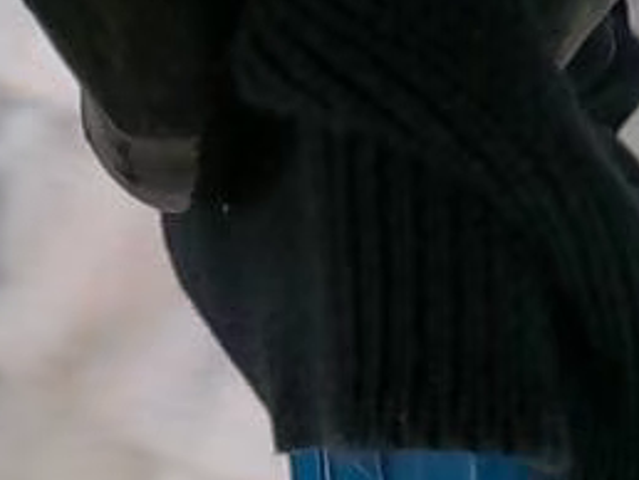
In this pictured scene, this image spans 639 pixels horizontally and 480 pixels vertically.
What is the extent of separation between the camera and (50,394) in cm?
90.9

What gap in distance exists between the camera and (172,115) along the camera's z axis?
6.6cm

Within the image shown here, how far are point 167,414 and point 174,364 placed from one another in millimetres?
47

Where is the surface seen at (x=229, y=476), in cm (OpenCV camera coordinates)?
(-8.2, 21.1, 88.4)

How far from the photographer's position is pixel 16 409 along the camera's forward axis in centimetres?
92.0

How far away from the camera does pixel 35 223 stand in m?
0.886

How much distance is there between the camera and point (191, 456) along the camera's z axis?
0.888 meters

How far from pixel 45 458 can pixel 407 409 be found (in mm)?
920

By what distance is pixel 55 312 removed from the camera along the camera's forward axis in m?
0.896

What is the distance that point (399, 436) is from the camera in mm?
65

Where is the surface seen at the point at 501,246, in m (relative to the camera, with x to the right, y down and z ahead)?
(0.011, 0.000, 0.061)

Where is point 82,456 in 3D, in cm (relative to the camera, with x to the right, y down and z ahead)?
(-22.1, 20.2, 91.1)

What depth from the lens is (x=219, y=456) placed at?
0.883 m

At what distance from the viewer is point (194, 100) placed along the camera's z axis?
0.066m
